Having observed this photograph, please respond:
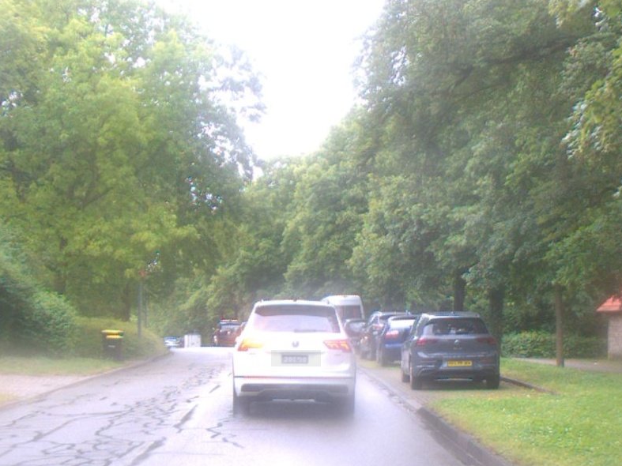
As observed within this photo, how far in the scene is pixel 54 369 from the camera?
3245 centimetres

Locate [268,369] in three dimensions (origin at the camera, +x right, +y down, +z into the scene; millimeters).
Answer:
(-598, 1812, 17680)

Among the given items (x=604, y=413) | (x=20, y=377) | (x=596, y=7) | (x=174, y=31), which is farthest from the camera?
(x=174, y=31)

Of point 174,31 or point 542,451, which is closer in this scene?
point 542,451

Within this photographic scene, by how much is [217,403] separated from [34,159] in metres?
30.3

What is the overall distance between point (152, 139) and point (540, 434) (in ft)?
107

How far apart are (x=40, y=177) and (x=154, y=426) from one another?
33.1m

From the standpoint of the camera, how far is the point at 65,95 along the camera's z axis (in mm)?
43111

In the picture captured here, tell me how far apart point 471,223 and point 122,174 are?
1193 centimetres

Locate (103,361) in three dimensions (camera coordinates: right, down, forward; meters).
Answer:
(-6.25, 3.69, 38.30)

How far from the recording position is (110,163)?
143 ft

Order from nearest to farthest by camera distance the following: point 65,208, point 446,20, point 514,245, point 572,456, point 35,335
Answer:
point 572,456
point 446,20
point 35,335
point 514,245
point 65,208

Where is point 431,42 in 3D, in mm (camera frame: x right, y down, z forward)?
(2271, -3421, 24315)

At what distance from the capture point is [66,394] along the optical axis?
2546 cm

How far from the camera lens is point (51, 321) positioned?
37.8m

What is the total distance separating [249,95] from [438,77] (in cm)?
2458

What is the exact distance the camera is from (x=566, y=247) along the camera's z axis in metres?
35.1

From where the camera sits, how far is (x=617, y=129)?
442 inches

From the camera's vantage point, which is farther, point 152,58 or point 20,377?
point 152,58

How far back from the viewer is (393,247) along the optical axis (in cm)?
5273

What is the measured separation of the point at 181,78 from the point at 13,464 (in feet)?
106

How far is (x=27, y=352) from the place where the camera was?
38.0 meters
